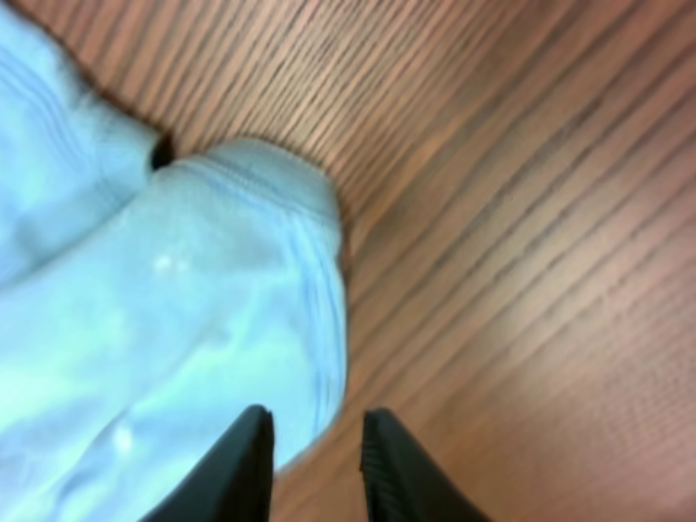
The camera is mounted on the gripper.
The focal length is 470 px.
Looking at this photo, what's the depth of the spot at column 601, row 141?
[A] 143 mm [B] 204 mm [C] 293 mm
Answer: A
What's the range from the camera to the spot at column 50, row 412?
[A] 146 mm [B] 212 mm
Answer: B
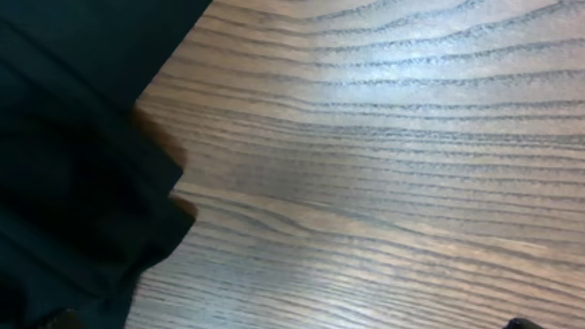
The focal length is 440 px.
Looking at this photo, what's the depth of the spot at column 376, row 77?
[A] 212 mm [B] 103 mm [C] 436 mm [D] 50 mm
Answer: A
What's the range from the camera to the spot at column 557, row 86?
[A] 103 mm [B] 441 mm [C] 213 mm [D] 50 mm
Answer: C
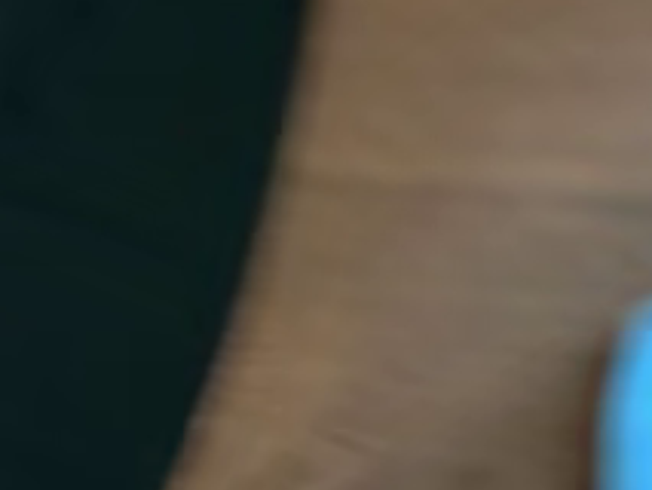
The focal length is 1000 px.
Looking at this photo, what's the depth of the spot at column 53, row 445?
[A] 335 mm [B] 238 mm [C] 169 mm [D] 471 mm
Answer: A
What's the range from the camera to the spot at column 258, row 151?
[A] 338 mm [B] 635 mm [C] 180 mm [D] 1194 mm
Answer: A
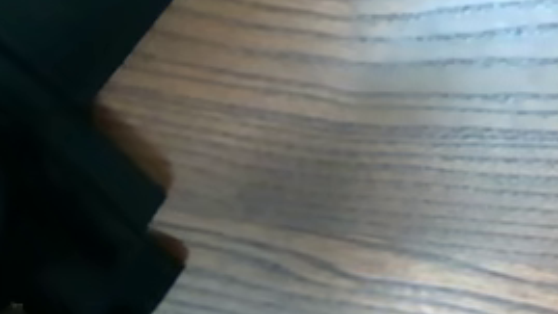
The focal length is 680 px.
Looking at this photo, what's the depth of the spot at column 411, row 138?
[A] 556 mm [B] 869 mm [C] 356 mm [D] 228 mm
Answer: D
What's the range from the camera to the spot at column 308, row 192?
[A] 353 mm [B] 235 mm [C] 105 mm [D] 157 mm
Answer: B
